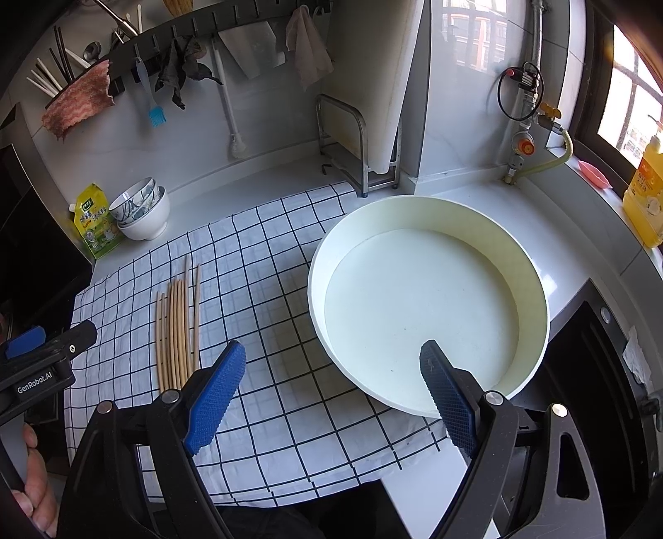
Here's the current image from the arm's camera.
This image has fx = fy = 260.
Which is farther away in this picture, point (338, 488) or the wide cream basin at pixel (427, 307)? It's the wide cream basin at pixel (427, 307).
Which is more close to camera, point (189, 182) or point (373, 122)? I'd say point (373, 122).
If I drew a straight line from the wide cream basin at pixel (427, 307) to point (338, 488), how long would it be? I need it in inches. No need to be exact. Best guess: 9 inches.
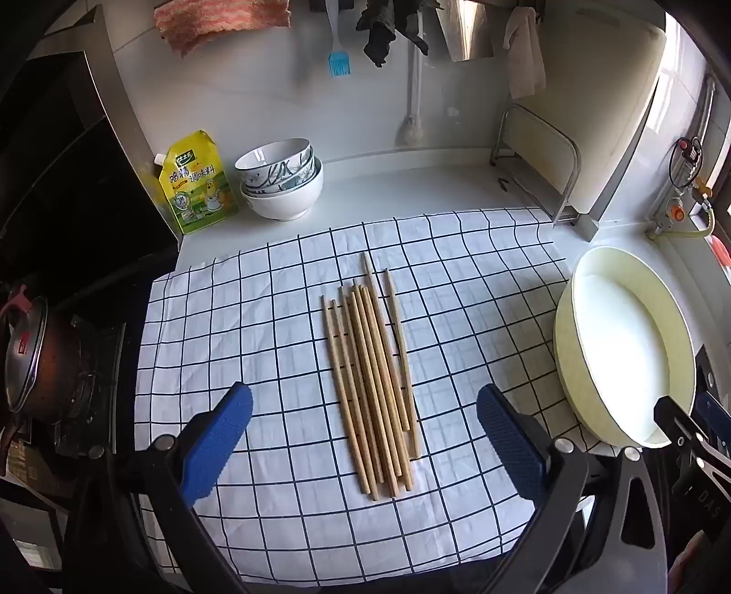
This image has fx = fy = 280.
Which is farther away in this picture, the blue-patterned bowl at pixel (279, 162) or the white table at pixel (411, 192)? It's the white table.
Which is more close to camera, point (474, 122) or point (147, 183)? I'd say point (147, 183).
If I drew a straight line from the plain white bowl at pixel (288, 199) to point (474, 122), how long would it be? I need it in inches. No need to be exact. Best guess: 16 inches.
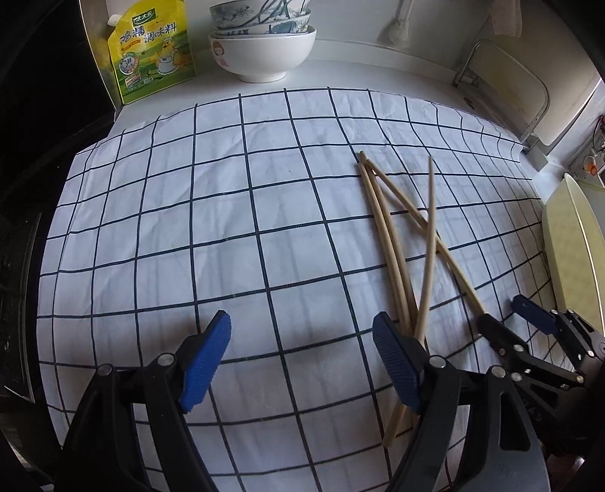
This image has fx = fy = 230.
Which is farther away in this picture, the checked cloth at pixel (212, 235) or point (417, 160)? It's point (417, 160).
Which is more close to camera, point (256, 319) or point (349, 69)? I'd say point (256, 319).
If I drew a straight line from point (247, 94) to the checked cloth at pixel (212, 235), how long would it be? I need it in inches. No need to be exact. Best guess: 6 inches.
